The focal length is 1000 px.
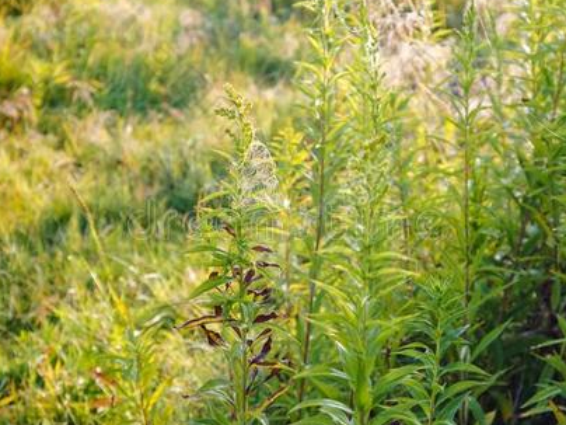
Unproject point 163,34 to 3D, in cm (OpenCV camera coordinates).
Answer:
(-76, -113, 636)

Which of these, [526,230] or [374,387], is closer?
[374,387]

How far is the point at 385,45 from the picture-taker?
387 centimetres

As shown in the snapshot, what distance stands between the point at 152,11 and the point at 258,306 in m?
4.59

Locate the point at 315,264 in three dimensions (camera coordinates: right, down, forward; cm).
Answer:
(9, 15, 284)

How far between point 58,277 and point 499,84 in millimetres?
2189

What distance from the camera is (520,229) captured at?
3.06 metres

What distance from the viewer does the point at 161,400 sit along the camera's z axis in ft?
11.6

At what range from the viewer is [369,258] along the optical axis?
7.51ft

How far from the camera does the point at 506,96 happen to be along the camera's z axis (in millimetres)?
3806

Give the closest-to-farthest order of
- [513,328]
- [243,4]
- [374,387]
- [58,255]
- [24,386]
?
[374,387] < [513,328] < [24,386] < [58,255] < [243,4]

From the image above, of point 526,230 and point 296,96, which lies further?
point 296,96

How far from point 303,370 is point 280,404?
269 mm

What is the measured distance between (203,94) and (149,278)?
1.79 meters

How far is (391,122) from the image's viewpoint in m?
2.89

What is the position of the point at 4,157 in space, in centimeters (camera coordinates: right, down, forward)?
(-139, -27, 504)

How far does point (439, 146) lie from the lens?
3816 mm

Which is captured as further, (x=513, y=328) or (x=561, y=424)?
(x=513, y=328)

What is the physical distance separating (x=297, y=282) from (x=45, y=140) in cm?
224

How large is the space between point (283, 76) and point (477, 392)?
12.9 ft

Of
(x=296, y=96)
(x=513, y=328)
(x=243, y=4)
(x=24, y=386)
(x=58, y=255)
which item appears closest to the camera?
(x=513, y=328)

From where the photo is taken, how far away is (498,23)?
13.5 ft

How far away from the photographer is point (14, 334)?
415 centimetres
